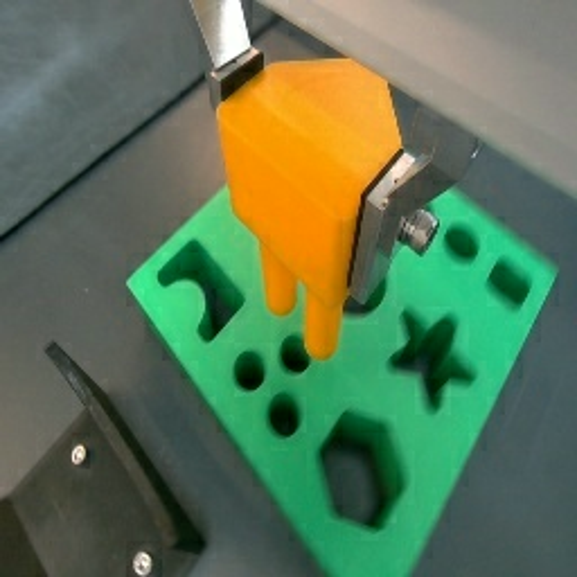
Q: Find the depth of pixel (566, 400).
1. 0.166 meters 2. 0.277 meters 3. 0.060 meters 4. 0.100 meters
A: 2
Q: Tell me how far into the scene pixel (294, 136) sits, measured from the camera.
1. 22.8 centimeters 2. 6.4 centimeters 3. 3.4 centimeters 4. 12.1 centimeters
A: 4
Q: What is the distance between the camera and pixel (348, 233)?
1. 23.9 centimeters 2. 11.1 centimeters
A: 2
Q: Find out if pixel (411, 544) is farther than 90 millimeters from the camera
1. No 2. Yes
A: 2
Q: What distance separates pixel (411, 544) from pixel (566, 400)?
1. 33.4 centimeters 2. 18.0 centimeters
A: 2
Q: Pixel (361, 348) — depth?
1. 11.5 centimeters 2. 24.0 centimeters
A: 2
